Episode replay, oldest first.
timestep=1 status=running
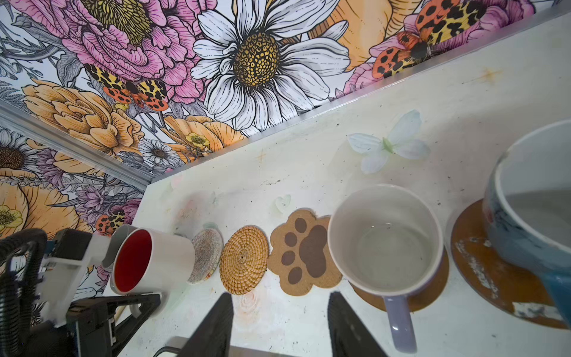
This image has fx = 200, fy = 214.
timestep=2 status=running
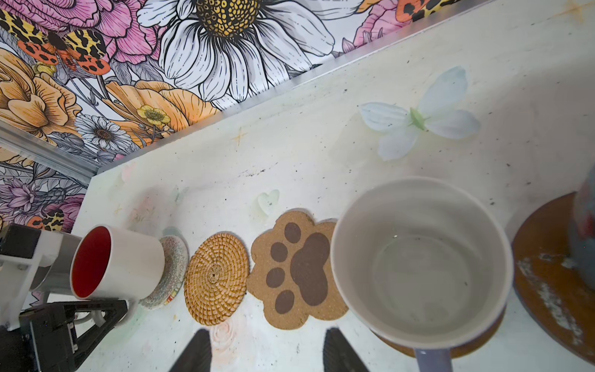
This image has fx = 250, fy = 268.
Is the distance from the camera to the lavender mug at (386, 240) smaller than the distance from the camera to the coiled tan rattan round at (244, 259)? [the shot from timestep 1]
Yes

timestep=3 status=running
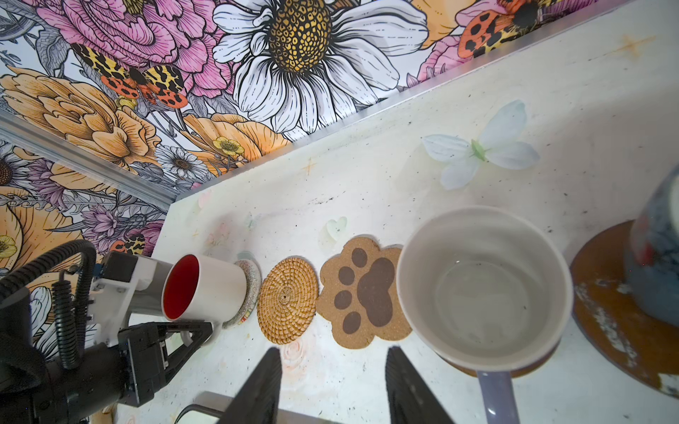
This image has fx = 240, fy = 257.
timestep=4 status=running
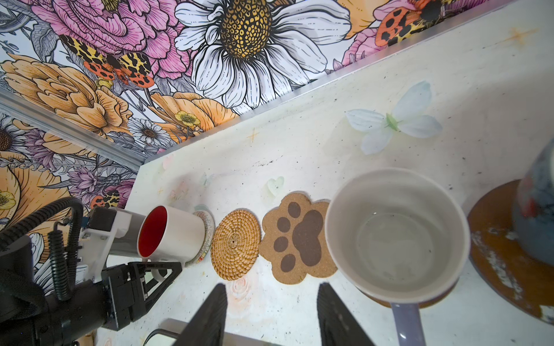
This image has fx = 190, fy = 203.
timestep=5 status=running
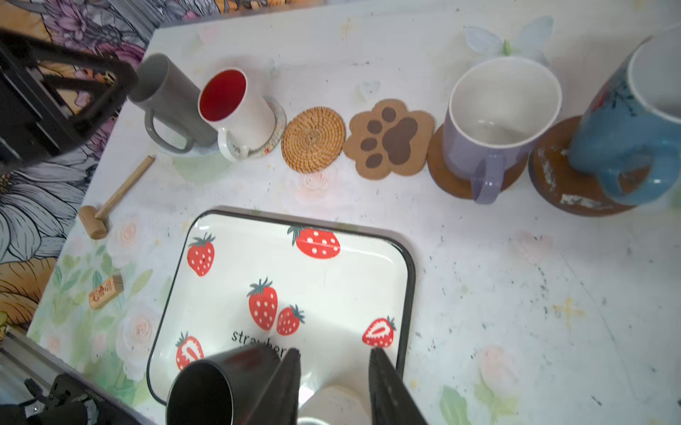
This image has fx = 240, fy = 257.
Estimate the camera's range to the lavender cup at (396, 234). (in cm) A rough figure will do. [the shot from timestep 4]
20

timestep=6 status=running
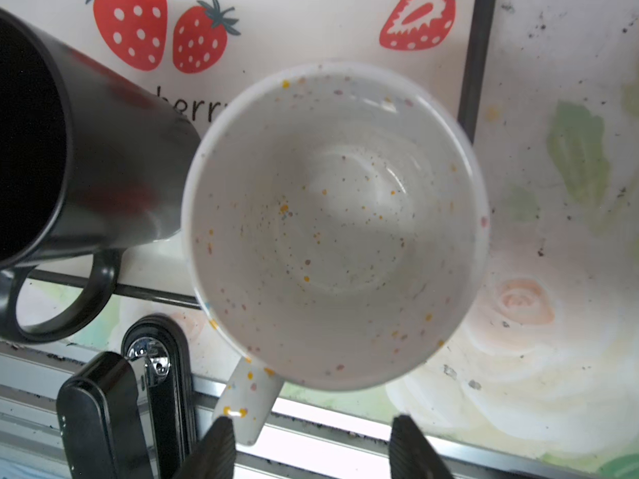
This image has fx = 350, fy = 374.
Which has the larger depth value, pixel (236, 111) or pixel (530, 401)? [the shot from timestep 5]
pixel (236, 111)

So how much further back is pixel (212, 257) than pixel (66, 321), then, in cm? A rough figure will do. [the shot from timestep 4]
14

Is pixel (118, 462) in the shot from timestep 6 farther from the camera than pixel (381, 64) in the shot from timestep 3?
No

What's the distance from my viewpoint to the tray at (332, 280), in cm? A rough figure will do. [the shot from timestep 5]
32

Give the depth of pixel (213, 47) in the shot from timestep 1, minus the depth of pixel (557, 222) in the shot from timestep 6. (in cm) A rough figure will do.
17

